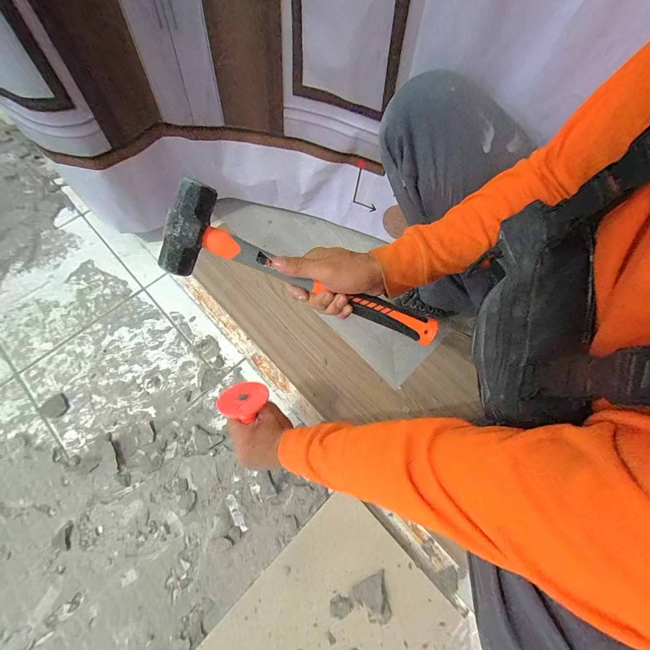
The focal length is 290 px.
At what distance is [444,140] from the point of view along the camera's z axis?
35.7cm

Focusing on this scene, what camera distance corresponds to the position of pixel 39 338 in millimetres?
649

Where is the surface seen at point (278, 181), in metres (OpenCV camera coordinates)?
(-0.110, -0.336, 0.679)

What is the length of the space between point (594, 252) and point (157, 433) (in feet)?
2.39

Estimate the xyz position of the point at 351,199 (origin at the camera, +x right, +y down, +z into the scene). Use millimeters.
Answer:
(62, -296, 684)

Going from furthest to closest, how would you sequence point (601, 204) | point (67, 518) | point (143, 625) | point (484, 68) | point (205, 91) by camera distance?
point (205, 91)
point (67, 518)
point (143, 625)
point (484, 68)
point (601, 204)

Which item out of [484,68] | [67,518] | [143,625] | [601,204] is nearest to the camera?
[601,204]

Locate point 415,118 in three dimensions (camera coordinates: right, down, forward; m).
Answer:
(0.111, -0.253, 0.355)

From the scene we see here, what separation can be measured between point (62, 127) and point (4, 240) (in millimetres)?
474

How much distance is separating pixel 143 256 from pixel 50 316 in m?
0.24

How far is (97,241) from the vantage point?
74.3cm

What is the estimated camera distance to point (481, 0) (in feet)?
1.03

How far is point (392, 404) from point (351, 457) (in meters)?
0.29

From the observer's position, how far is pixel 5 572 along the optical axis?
1.629ft

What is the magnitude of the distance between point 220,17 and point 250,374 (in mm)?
579

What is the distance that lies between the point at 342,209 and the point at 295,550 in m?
0.72

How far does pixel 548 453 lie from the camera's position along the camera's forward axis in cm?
18.6

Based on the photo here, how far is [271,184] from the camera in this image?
0.69m

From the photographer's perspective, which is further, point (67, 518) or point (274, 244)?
point (274, 244)

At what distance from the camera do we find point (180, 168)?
2.049 ft

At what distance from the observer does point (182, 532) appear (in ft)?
1.73

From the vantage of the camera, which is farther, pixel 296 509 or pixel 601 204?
pixel 296 509

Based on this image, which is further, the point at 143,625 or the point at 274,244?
the point at 274,244
